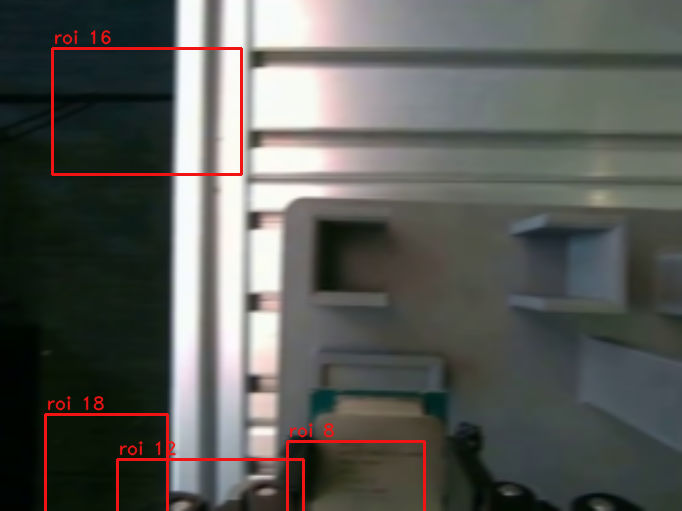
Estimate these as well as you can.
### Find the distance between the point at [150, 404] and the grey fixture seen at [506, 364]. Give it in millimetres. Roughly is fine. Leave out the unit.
1019

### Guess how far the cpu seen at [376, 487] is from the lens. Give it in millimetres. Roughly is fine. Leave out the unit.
152

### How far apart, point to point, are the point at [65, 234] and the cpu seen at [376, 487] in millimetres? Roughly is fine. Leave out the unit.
1137

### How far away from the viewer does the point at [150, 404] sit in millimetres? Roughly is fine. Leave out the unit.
1062

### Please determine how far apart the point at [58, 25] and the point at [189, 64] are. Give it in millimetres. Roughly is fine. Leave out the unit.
1147

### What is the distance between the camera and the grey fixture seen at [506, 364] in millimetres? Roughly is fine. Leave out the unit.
223

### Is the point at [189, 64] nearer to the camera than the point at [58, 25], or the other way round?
point at [189, 64]

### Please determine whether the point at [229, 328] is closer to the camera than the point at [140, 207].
Yes

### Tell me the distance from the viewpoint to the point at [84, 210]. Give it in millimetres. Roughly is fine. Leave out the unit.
1087

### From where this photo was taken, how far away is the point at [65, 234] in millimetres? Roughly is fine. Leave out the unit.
1086

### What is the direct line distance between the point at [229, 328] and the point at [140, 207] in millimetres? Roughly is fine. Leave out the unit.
949

